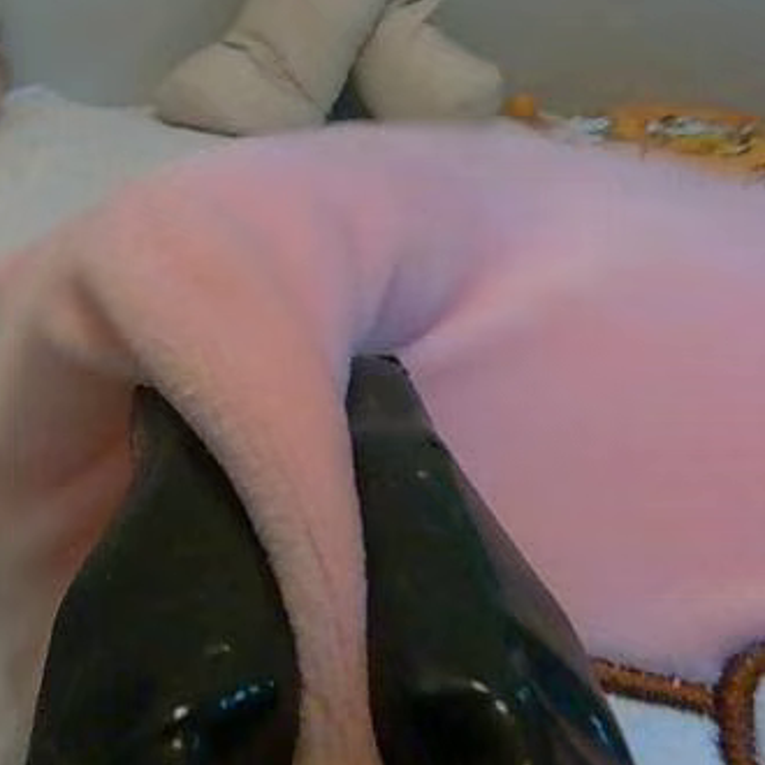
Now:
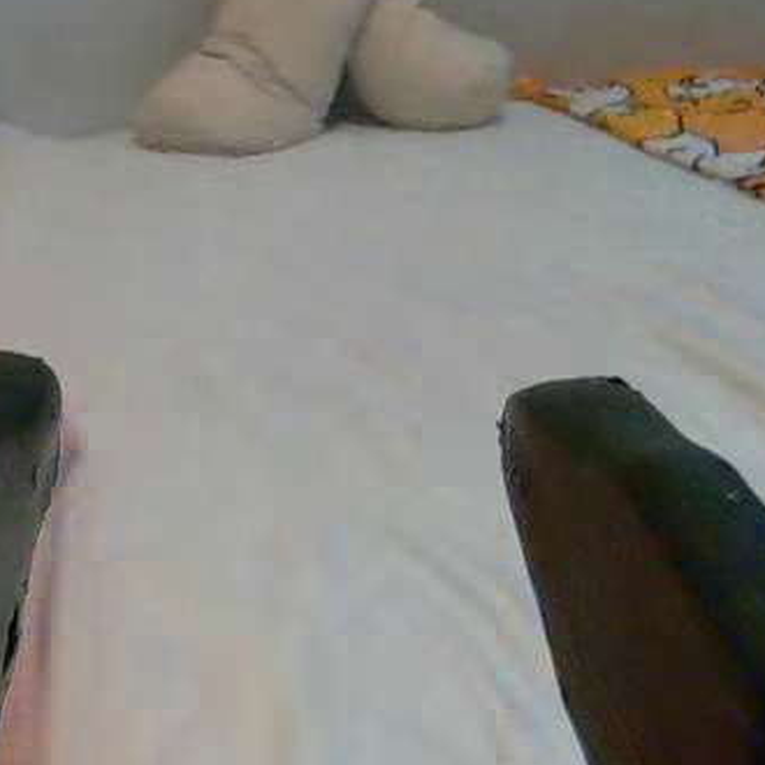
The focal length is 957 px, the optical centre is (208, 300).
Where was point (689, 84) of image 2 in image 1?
[669, 123]
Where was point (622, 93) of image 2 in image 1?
[604, 124]
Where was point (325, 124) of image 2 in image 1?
[327, 119]
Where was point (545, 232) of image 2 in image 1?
hidden
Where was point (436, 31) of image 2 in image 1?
[437, 48]
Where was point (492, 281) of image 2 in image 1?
hidden
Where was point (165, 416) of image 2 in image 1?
hidden
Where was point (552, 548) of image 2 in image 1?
on the gripper
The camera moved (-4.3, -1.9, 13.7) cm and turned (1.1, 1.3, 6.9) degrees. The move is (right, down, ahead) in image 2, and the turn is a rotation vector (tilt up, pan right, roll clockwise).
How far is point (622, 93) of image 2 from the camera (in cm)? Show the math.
In image 1: (604, 124)
Lens distortion: small
With the camera's turn undone = (604, 124) rotated by (-1.1, -1.3, -6.9) degrees = (555, 100)
Shift in x = 555 − 622 = -67 px
Pixels from centre = 555 − 208 = 347 px
Depth = (focal length × move right − pixels from centre × move ahead) / shift = (957 × (-4.3) − 347 × 13.7) / (-67) = (-4115.1 − 4753.9) / (-67) = -8869 / (-67) = 132.4 cm
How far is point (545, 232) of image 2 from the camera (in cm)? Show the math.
In image 1: hidden, so can't triangulate
Depth by eye ≈ 85.6 cm
